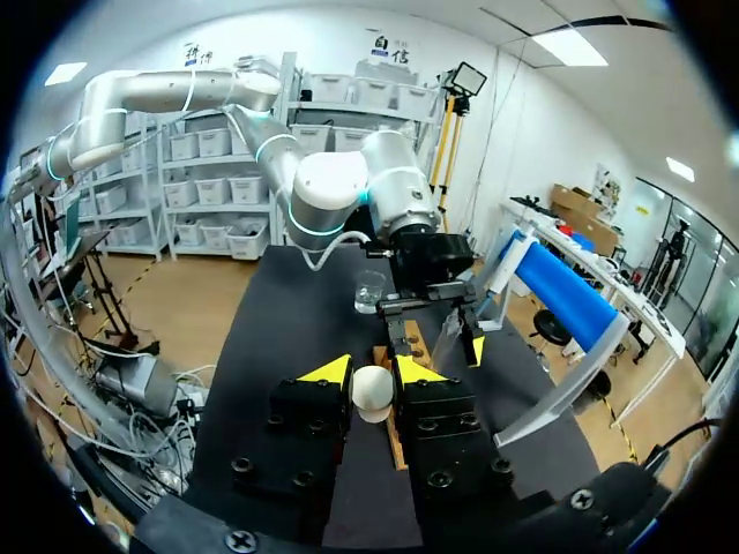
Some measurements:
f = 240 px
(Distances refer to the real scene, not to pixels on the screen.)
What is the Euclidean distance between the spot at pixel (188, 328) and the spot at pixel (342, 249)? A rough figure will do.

Roughly 1.29 metres in a straight line.

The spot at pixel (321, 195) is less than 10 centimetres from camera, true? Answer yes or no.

No.

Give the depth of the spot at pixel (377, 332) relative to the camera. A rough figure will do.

Close to 0.51 metres.

